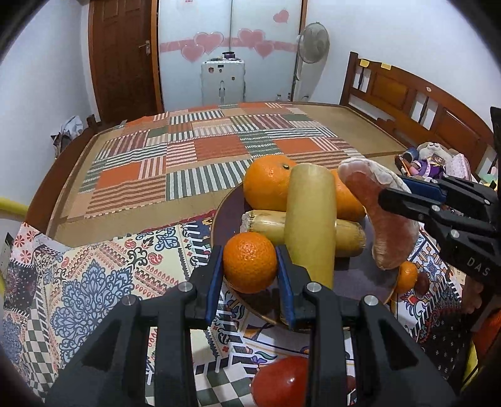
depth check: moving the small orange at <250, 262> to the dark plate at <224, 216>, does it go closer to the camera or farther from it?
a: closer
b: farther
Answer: b: farther
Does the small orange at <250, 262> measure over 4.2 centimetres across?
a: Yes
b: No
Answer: b: No
